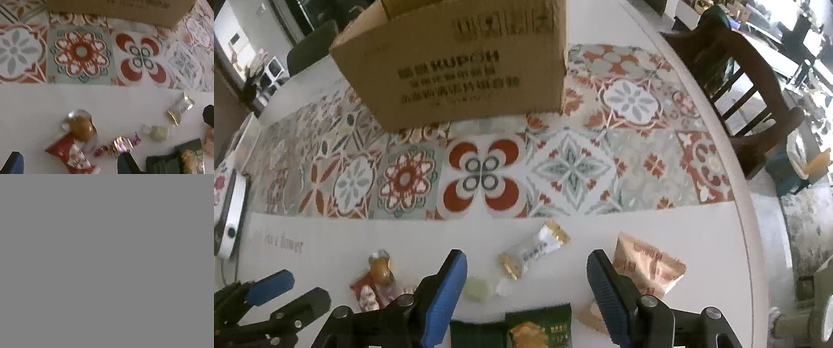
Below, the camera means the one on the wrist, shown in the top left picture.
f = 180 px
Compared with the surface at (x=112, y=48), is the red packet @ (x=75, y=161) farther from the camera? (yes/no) No.
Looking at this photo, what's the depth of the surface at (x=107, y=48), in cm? 25
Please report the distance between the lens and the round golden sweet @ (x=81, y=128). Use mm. 182
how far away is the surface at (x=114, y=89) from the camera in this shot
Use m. 0.23
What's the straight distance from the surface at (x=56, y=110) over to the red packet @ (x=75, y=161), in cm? 6
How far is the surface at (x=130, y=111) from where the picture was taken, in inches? 9
